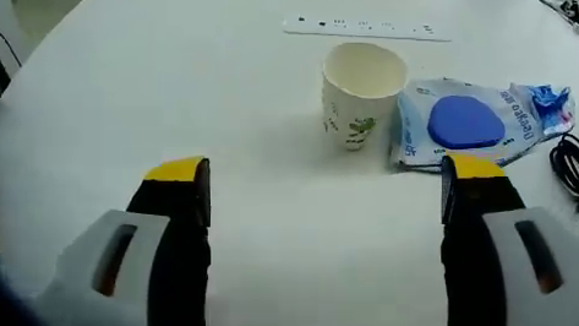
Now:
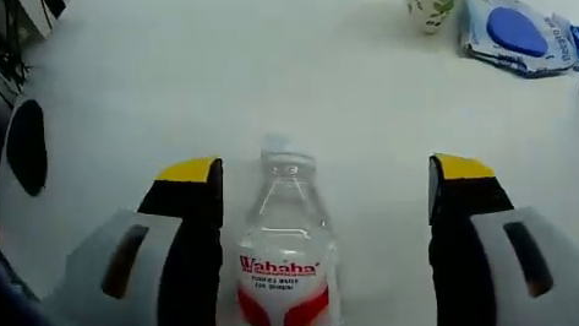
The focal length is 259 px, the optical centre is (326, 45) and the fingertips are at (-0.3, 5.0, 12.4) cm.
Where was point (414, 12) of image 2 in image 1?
[330, 131]
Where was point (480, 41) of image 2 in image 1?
[417, 148]
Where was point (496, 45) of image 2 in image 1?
[438, 149]
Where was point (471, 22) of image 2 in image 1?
[405, 130]
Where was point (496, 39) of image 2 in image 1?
[439, 141]
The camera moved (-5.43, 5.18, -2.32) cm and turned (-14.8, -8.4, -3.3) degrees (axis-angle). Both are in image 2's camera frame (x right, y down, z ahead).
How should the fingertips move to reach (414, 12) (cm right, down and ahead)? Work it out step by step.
Match in image 1: (330, 131)
Lens distortion: too large to triangulate
Estimated depth ≈ 25.1 cm
Right of the camera ≈ 9.0 cm
Down from the camera ≈ -3.3 cm
Offset = (right, down, depth) - fingertips = (9.0, -3.3, 25.1) - (-0.3, 5.0, 12.4) = (9.3, -8.3, 12.7) cm
If I closed now, would that point be between the fingertips? no
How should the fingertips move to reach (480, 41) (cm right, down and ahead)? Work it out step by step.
Match in image 1: (417, 148)
Lens distortion: too large to triangulate
Estimated depth ≈ 25.3 cm
Right of the camera ≈ 17.3 cm
Down from the camera ≈ -0.5 cm
Offset = (right, down, depth) - fingertips = (17.3, -0.5, 25.3) - (-0.3, 5.0, 12.4) = (17.6, -5.5, 12.9) cm
If I closed now, would that point be between the fingertips? no
